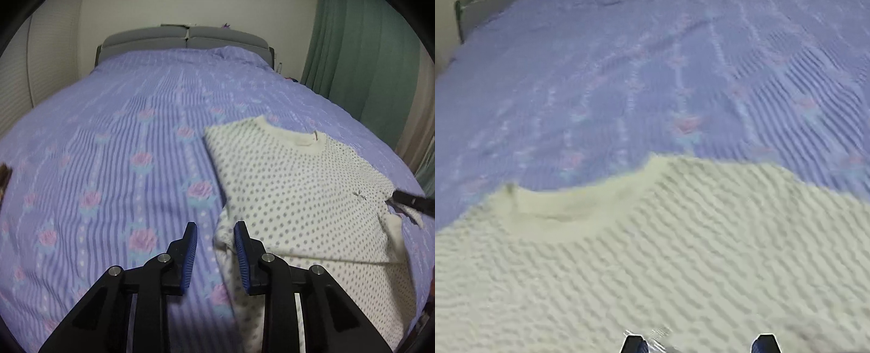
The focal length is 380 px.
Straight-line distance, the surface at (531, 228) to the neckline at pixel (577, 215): 4 cm.
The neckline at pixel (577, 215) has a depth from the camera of 26 cm.
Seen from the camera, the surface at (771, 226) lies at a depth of 20 cm.
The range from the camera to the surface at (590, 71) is 48 cm.
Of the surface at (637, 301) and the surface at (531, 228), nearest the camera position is the surface at (637, 301).
